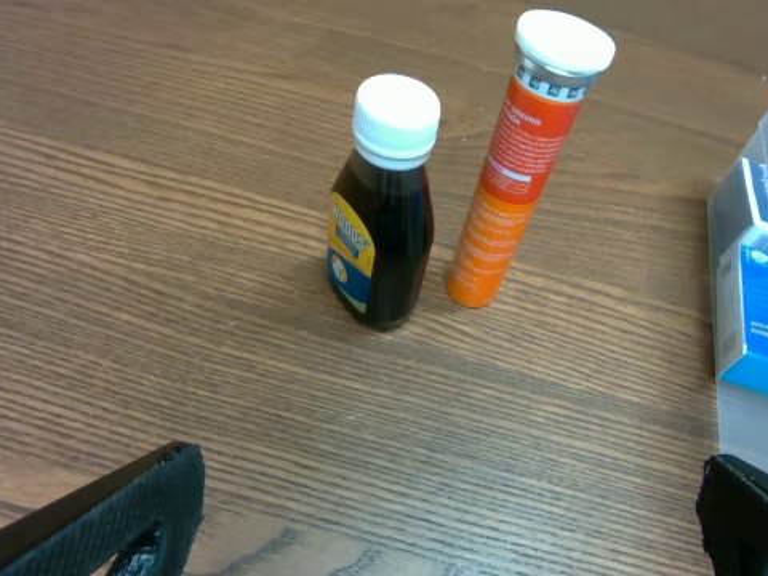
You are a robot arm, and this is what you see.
<question>Suppose the gripper picks items starting from the bottom of the frame and working up. Which of the dark bottle at (381, 216) or the white cap at (396, 119) does it pick first?</question>
<answer>The dark bottle.</answer>
<question>Ranking the objects by how close they appear to the image's bottom edge, closest first, does the white cap at (396, 119) rank above the dark bottle at (381, 216)?</question>
<answer>No.</answer>
